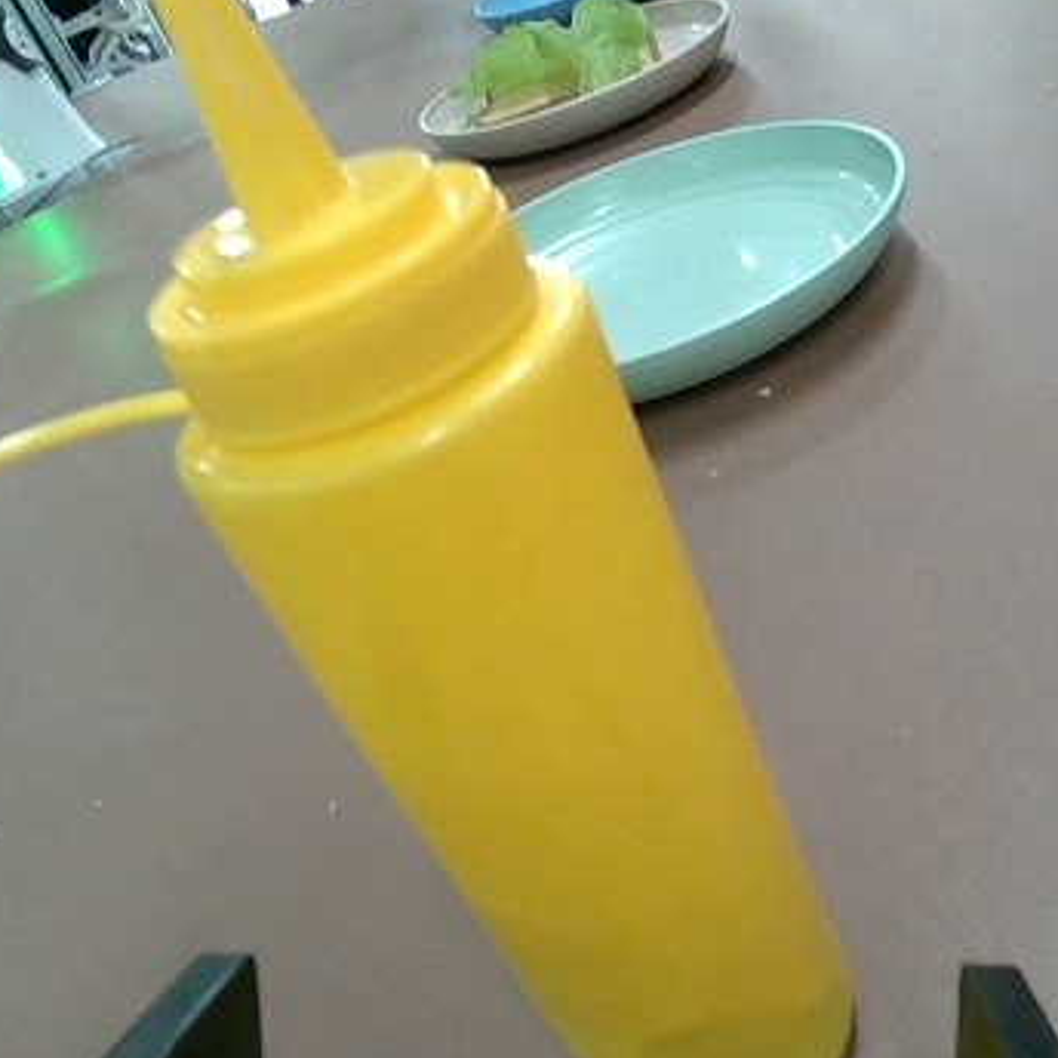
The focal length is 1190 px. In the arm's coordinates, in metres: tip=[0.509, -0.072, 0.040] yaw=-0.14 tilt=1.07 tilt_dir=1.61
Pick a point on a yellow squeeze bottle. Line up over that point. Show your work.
Yellow squeeze bottle: pixel (493, 659)
Spot straight below the gripper: (621, 989)
Error right in the picture ≈ 0.009 m, after correcting for the viewing angle (in raw pixels, the point is left of the landing spot)
Error up in the picture ≈ -0.001 m
Picture right, in the arm's axes = (cos(yaw), sin(yaw)) = (cos(-0.14), sin(-0.14)) = (0.990, -0.140)
Picture up, in the arm's axes = (-sin(yaw), cos(yaw)) = (0.140, 0.990)
Move = error right * picture right + error up * picture up = 0.009 * (0.990, -0.140) + (-0.001) * (0.140, 0.990) = (0.009, -0.002) m
Goal = tip + move = (0.509, -0.072) + (0.009, -0.002) = (0.518, -0.074) m
Length of the move = sqrt(0.009^2 + (-0.002)^2) = 0.009 m
Lined up before the move (within 0.02 m)? 0.009 < 0.02, so yes
